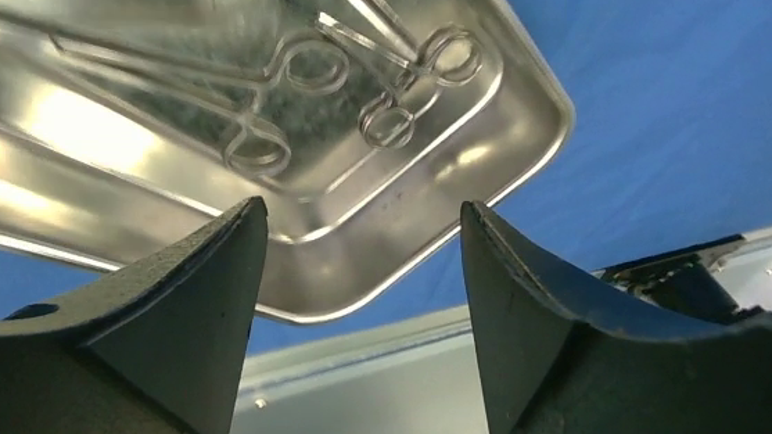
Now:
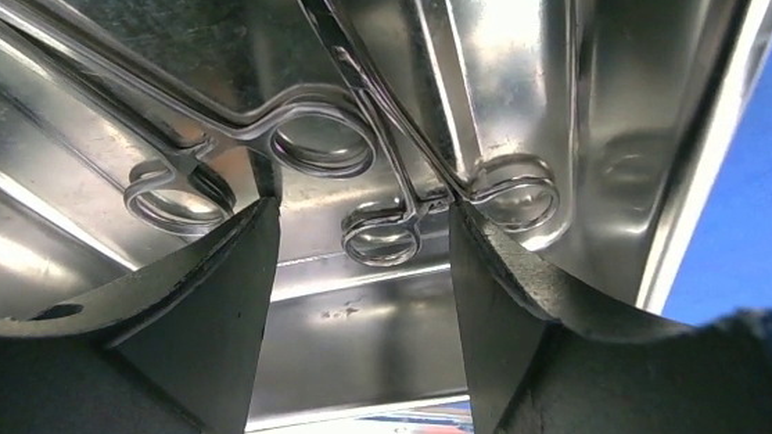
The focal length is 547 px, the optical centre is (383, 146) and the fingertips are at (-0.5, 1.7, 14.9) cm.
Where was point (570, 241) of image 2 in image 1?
[510, 74]
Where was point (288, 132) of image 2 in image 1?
[294, 70]
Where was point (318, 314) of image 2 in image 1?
[380, 208]
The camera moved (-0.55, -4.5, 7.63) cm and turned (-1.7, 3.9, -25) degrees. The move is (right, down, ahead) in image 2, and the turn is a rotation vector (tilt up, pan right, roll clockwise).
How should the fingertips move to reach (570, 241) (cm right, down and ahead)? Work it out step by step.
In image 1: (510, 74)
Lens distortion: small
Corrected for the turn = (510, 74) rotated by (1.7, -3.9, 25) degrees = (494, 111)
Parallax in y = 111 - 241 = -130 px
Pixels from centre = 111 - 146 = -35 px
Depth = (focal length * move down - pixels from centre * move ahead) / parallax = (547 * (-4.5) - (-35) * 7.63) / (-130) = (-2461.5 - (-267.05)) / (-130) = -2194.45 / (-130) = 16.9 cm
Right of the camera = (x - centre x) * depth / focal length = (570 - 383) * 16.9 / 547 = 5.8 cm
Down from the camera = (y - centre y) * depth / focal length = (241 - 146) * 16.9 / 547 = 2.9 cm
From the fingertips = (right, down, depth) - fingertips = (5.8, 2.9, 16.9) - (-0.5, 1.7, 14.9) = (6.3, 1.2, 2.0) cm
Would the fingertips close on that exact spot? no
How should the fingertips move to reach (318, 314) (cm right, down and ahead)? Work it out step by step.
In image 1: (380, 208)
Lens distortion: small
Corrected for the turn = (380, 208) rotated by (1.7, -3.9, 25) degrees = (321, 177)
Parallax in y = 177 - 314 = -137 px
Pixels from centre = 177 - 146 = 31 px
Depth = (focal length * move down - pixels from centre * move ahead) / parallax = (547 * (-4.5) - 31 * 7.63) / (-137) = (-2461.5 - 236.53) / (-137) = -2698.03 / (-137) = 19.7 cm
Right of the camera = (x - centre x) * depth / focal length = (318 - 383) * 19.7 / 547 = -2.3 cm
Down from the camera = (y - centre y) * depth / focal length = (314 - 146) * 19.7 / 547 = 6.1 cm
From the fingertips = (right, down, depth) - fingertips = (-2.3, 6.1, 19.7) - (-0.5, 1.7, 14.9) = (-1.8, 4.4, 4.8) cm
Would the fingertips close on that exact spot? no
